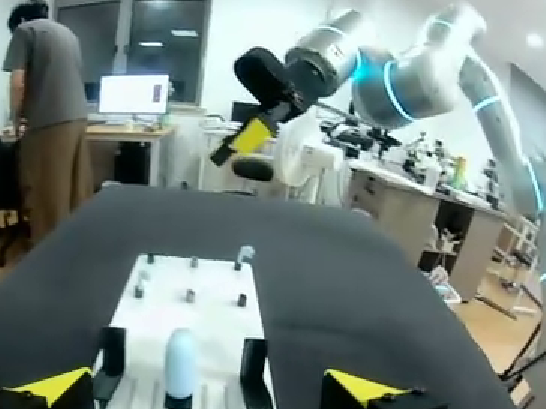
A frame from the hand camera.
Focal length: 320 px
* **point (81, 394) vs point (162, 152) nearer:** point (81, 394)
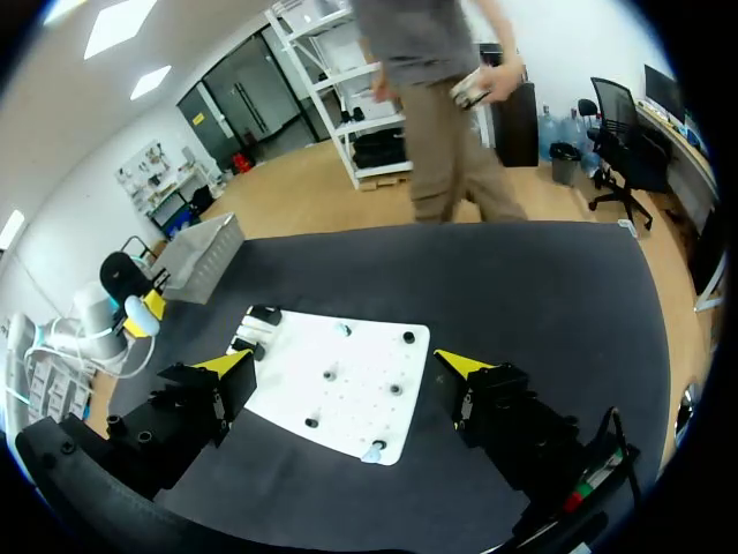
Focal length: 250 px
* **point (476, 236) vs point (216, 423) nearer:** point (216, 423)
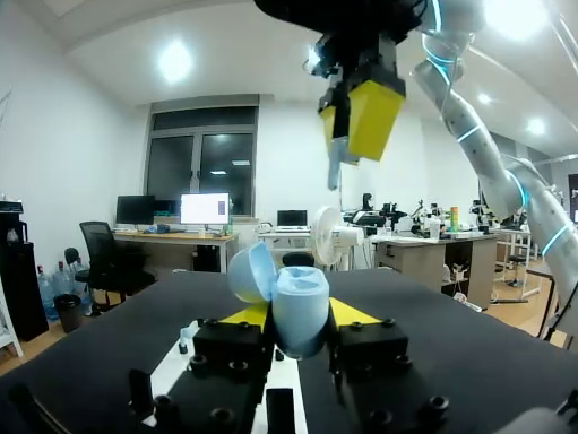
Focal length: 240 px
* **point (334, 111) vs point (230, 86) nearer:** point (334, 111)
